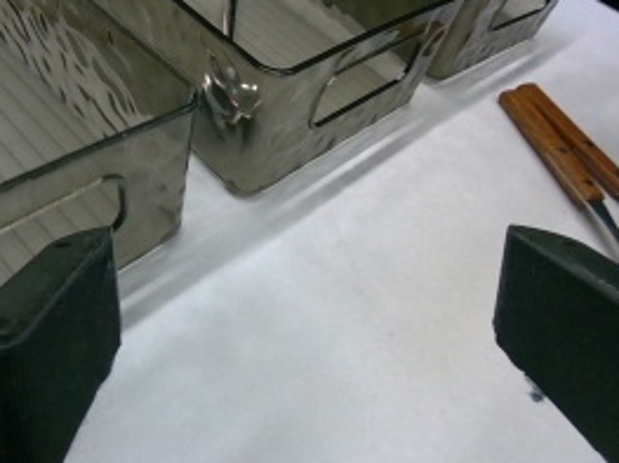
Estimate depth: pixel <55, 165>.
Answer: roughly 5.5in
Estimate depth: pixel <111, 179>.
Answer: roughly 6.3in
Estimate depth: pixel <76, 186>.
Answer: roughly 5.9in
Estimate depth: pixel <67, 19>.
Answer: roughly 8.0in
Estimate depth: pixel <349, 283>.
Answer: roughly 9.2in
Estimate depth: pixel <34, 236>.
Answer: roughly 8.0in
